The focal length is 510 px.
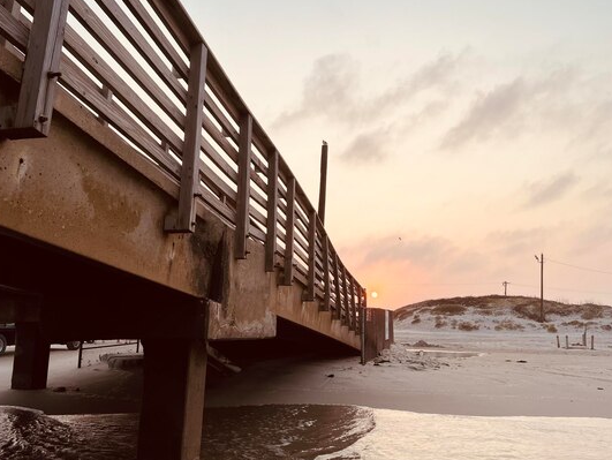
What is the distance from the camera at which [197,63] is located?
184 inches

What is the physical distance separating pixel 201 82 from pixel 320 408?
6.15m

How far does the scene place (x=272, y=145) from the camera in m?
6.92

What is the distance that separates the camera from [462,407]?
8.49 meters

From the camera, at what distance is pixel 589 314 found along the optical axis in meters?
64.9

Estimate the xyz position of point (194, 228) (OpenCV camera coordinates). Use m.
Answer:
(-0.99, -0.01, 4.53)

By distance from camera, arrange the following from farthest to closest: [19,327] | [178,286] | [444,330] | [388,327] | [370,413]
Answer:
1. [444,330]
2. [388,327]
3. [19,327]
4. [370,413]
5. [178,286]

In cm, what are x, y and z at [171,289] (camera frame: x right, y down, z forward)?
(-123, 55, 465)

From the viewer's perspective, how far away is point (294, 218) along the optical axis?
808 cm

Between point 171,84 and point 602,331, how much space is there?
5989 centimetres

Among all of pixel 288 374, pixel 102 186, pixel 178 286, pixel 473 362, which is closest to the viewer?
pixel 102 186

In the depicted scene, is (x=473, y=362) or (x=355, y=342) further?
(x=473, y=362)

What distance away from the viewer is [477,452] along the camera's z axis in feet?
18.2

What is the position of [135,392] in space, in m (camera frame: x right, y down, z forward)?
(-3.48, 3.32, 10.34)

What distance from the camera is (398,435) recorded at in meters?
6.51

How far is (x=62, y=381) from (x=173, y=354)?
845 centimetres

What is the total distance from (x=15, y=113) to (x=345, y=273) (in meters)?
10.8

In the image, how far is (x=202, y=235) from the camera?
5.01 m

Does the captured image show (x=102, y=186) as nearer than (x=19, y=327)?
Yes

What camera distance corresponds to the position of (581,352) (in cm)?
2730

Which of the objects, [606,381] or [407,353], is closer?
[606,381]

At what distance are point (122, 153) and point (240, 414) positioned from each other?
5.92 m

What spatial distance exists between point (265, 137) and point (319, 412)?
4.65 meters
